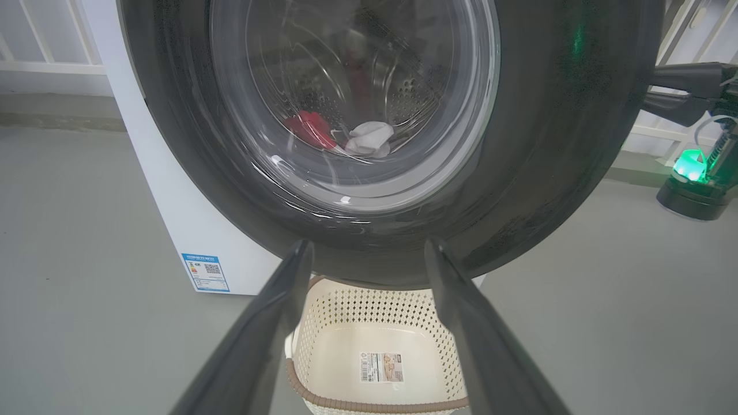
1. Report the depth value at the white cloth at x=369, y=138.
A. 13.1 inches
B. 28.0 inches
C. 8.9 inches
D. 19.1 inches
D
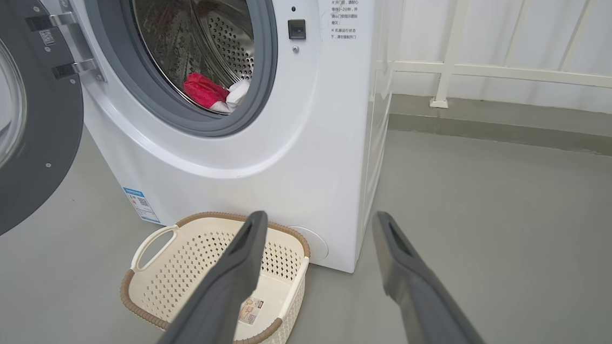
2. Report the depth value at the drum at x=208, y=29.
A. 54.1 inches
B. 31.6 inches
C. 92.6 inches
B
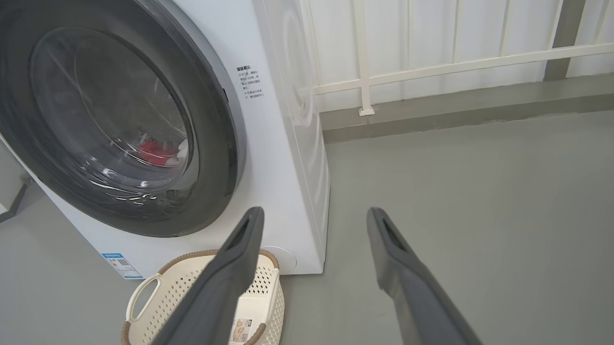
3. Report the depth value at the railing at x=445, y=67.
A. 32.4 inches
B. 48.5 inches
B
